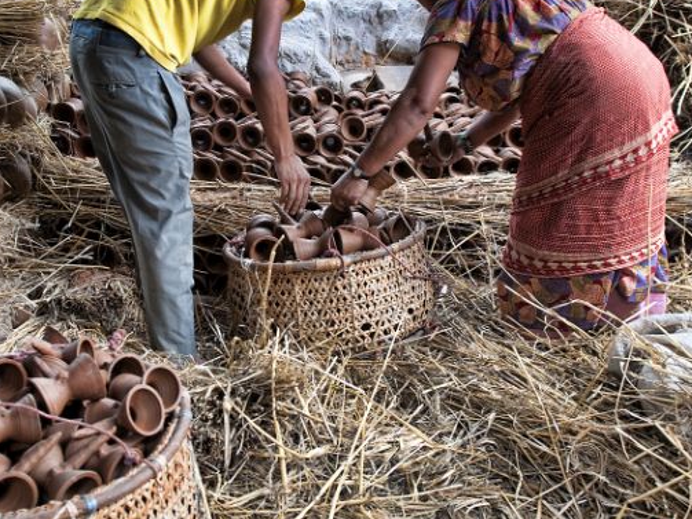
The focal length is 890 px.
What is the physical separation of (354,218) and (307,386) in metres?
0.65

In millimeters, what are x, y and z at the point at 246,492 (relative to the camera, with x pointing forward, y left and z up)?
(2251, 250, -574)

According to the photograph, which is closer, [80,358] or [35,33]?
[80,358]

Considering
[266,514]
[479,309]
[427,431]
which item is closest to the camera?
[266,514]

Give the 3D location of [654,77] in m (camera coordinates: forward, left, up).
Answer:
(2.70, -0.92, 0.55)

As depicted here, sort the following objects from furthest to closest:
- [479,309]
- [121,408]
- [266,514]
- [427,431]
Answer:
1. [479,309]
2. [427,431]
3. [266,514]
4. [121,408]

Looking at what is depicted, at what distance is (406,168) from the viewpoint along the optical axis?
12.8 ft

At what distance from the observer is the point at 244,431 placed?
7.98 feet

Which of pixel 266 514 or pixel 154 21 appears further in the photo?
pixel 154 21

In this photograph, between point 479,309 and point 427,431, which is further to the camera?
point 479,309

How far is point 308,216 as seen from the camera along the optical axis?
305 cm

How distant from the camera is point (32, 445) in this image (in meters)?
1.71

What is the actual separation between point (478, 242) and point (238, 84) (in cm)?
123

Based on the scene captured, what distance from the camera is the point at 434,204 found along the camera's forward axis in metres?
3.77

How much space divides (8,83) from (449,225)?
1.86m

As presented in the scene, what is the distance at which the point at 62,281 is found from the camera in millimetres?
3427

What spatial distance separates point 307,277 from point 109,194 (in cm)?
126

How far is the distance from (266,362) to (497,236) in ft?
4.74

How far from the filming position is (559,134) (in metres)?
2.72

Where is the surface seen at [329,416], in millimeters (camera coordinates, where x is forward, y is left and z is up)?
(2541, 50, -436)

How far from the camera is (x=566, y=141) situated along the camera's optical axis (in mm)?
2704

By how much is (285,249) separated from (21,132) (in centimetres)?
121

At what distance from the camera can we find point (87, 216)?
3.73 metres
